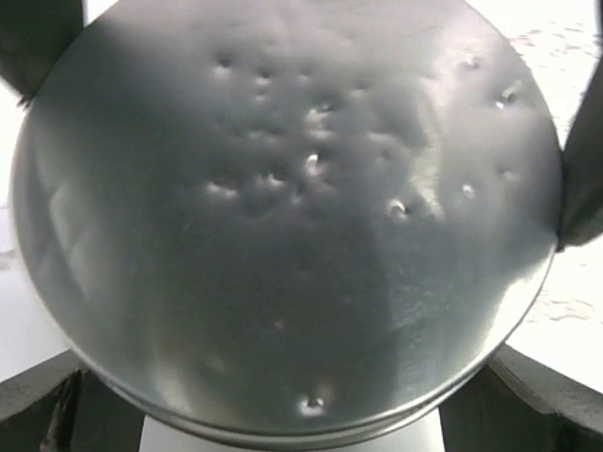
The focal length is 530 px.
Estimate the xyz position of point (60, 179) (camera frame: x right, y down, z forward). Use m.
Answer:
(-0.035, -0.007, 0.078)

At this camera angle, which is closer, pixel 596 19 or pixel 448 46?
pixel 448 46

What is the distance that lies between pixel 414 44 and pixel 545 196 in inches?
1.23

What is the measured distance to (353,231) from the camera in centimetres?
7.4

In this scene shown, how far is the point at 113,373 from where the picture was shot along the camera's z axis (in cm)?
6.7

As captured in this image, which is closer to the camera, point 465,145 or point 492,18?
point 465,145

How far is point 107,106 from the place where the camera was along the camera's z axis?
0.082 metres

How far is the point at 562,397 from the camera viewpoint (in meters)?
0.083

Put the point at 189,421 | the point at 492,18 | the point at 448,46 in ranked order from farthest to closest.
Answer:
the point at 492,18, the point at 448,46, the point at 189,421

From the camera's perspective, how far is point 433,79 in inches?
3.26

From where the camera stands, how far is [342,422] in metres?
0.065

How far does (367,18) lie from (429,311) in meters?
0.049

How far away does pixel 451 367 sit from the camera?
6.7 centimetres

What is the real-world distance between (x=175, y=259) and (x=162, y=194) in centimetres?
1.0

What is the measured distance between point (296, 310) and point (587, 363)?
5.34 inches

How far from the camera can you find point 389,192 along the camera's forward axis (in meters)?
0.076

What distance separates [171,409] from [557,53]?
21.2cm

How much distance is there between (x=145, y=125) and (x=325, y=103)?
2.7 centimetres

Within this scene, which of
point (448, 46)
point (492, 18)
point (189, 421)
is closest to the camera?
point (189, 421)

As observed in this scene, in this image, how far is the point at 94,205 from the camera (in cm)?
7.6

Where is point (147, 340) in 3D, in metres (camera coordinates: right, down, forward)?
(-0.020, 0.015, 0.068)

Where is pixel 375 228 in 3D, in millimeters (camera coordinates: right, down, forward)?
(10, 0, 74)

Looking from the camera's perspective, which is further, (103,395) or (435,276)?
(103,395)
